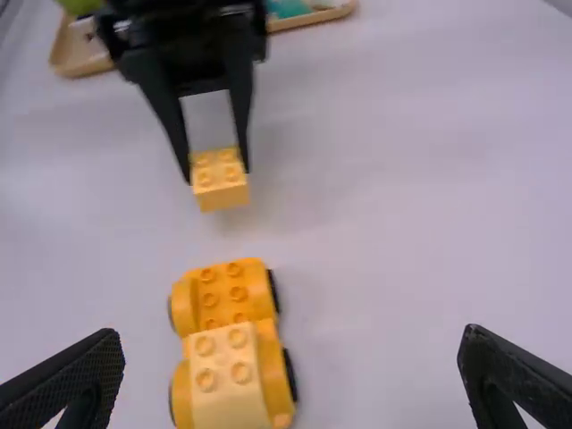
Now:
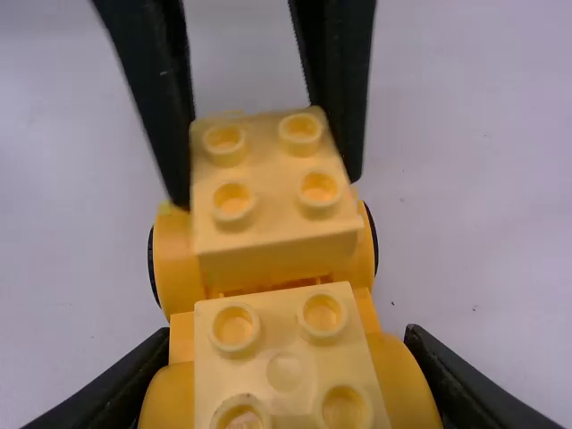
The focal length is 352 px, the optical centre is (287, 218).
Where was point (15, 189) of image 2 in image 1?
[90, 272]
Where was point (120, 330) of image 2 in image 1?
[160, 347]
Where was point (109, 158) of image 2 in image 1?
[140, 246]
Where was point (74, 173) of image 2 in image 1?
[122, 258]
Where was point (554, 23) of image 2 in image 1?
[427, 109]
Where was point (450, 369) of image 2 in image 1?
on the gripper
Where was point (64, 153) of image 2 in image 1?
[113, 245]
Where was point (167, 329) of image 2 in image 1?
on the gripper
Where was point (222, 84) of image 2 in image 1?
hidden
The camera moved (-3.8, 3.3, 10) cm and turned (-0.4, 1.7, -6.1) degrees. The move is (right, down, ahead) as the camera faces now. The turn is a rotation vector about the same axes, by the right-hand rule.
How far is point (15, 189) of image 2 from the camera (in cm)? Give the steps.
In image 1: (90, 272)
Lens distortion: small
Without the rotation = (90, 272) rotated by (0.4, -1.7, 6.1) degrees = (72, 248)
Shift in y = 248 - 189 = 59 px
Pixels from centre = 248 - 218 = 30 px
Depth = (focal length · move down - pixels from centre · move ahead) / shift = (352 · 3.3 - 30 · 10) / 59 = (1161.6 - 300) / 59 = 861.6 / 59 = 14.6 cm
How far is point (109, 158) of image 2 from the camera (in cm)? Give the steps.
In image 1: (140, 246)
Lens distortion: small
Without the rotation = (140, 246) rotated by (0.4, -1.7, 6.1) degrees = (126, 227)
Shift in y = 227 - 158 = 69 px
Pixels from centre = 227 - 218 = 9 px
Depth = (focal length · move down - pixels from centre · move ahead) / shift = (352 · 3.3 - 9 · 10) / 69 = (1161.6 - 90) / 69 = 1071.6 / 69 = 15.5 cm
